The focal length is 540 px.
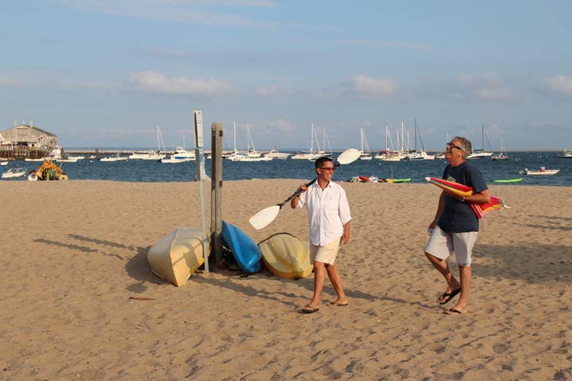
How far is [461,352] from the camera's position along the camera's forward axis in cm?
478

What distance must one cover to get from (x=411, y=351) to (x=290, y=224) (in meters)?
8.24

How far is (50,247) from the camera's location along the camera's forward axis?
1008 cm

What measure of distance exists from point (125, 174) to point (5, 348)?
6167cm

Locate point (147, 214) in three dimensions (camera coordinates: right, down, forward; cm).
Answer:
(-366, 64, 1433)

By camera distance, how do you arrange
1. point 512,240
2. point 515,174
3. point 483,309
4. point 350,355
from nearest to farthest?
point 350,355 → point 483,309 → point 512,240 → point 515,174

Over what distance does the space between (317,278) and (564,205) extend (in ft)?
43.0

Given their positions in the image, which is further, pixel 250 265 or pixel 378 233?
pixel 378 233

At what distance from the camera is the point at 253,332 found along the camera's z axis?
5.47 metres

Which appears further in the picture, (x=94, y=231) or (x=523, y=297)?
(x=94, y=231)

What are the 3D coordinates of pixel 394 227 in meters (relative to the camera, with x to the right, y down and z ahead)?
(2.44, 0.83, 12.20)

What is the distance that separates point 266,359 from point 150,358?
105 centimetres

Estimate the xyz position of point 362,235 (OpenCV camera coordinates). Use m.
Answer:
(1.59, 0.93, 11.25)

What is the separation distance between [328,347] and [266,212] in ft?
7.31

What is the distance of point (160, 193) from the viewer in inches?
783

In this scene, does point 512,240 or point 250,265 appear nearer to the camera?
point 250,265

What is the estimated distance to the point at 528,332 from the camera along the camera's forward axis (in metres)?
5.27

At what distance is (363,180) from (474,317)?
2737 cm

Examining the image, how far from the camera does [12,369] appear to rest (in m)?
4.70

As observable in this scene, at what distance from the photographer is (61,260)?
9.03 metres

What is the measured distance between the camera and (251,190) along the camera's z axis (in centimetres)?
2114

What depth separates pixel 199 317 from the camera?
6.07 metres

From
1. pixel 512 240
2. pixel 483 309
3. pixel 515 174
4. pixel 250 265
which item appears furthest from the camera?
pixel 515 174
